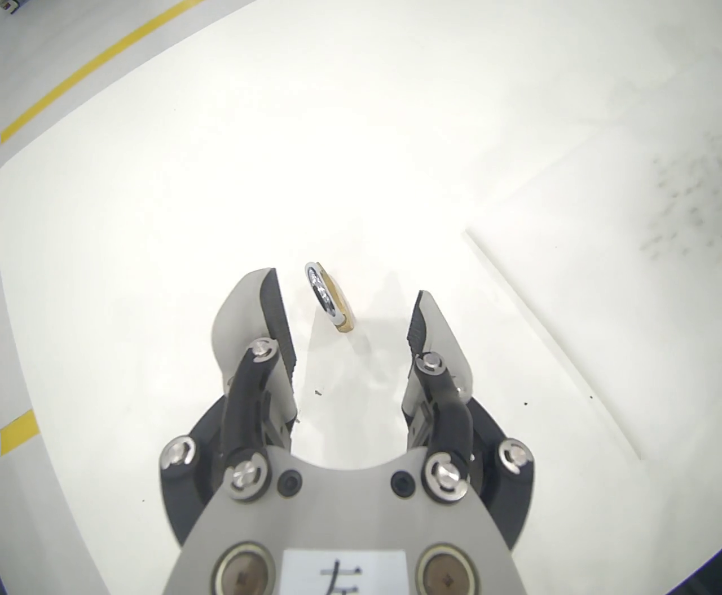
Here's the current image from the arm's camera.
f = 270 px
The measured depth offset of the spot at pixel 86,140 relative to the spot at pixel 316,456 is 5 cm.
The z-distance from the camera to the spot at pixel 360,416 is 18 cm.
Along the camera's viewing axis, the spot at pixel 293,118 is 22 cm out.
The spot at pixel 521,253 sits 19 cm from the camera.
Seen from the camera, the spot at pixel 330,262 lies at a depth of 20 cm.
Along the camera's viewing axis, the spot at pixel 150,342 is 20 cm out.
